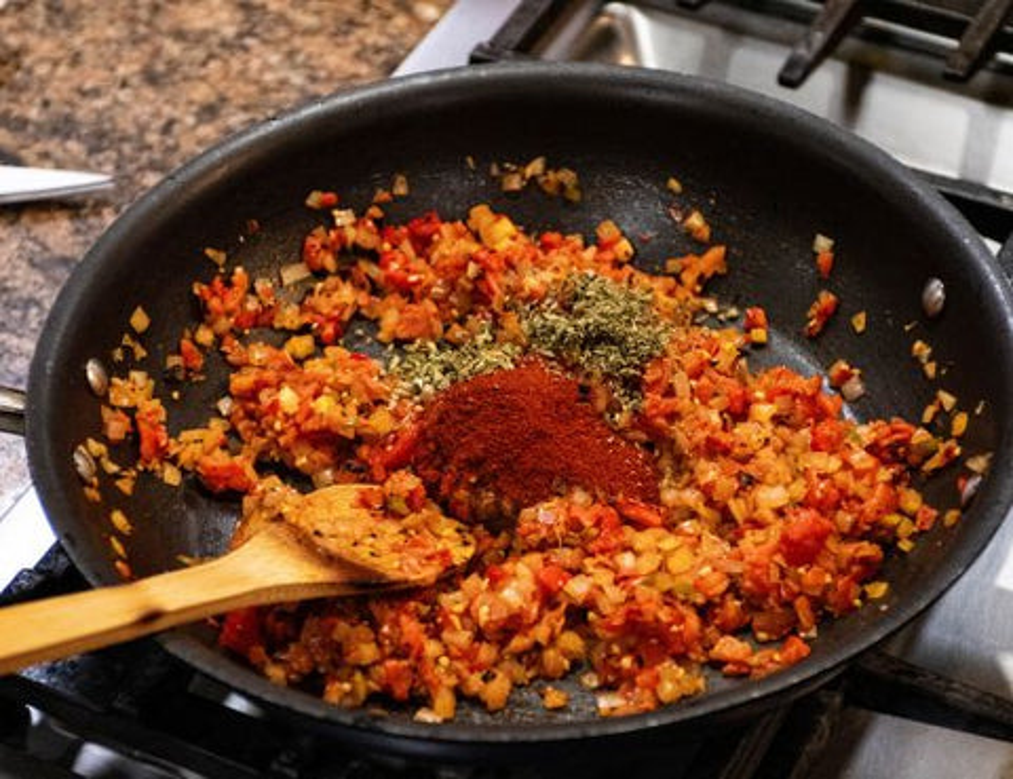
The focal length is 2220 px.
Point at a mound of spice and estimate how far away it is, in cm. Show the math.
Position in the image: (524, 444)
Edge pixels: (418, 435), (653, 459)
Size in pixels = √((653 - 418)² + (459 - 435)²) = 236 px
Real size ≈ 7.1 cm
Distance = focal length · real size / size in pixels = 2220 · 7.1 / 236 = 66.8 cm
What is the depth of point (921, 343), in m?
0.700
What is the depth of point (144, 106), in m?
0.859
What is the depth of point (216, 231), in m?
0.719
